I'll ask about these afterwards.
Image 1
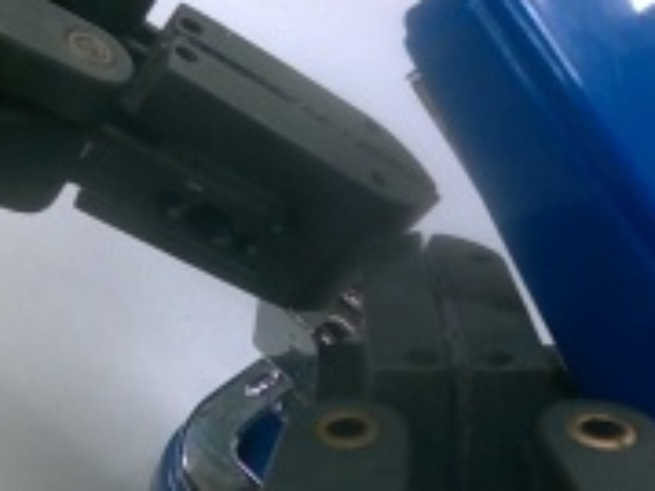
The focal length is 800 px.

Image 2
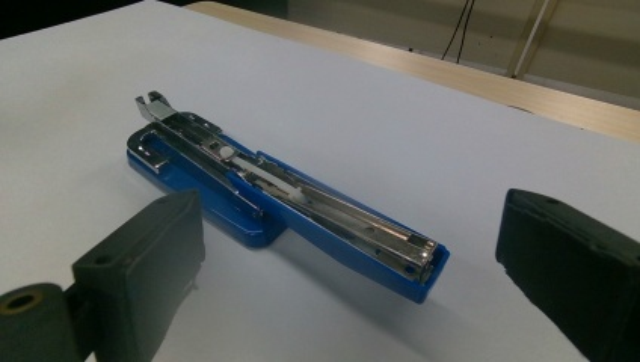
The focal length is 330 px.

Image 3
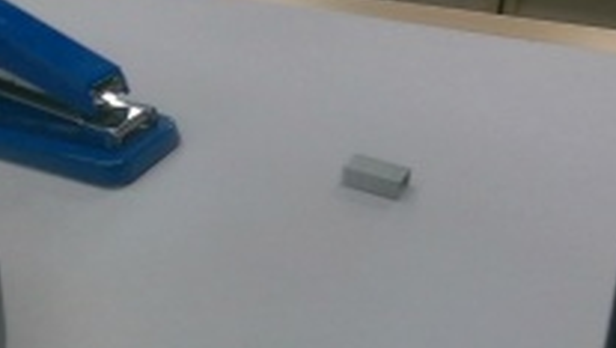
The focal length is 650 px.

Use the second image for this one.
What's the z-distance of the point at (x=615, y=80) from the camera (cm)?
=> 110.0 cm.
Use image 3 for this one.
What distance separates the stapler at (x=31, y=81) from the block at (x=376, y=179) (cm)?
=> 14.7 cm.
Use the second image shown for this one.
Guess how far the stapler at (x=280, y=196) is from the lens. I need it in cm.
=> 16.1 cm.
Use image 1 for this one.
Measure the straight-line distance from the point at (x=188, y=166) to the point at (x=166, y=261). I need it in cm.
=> 9.8 cm.
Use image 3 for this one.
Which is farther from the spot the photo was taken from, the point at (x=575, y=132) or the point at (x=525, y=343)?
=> The point at (x=575, y=132).
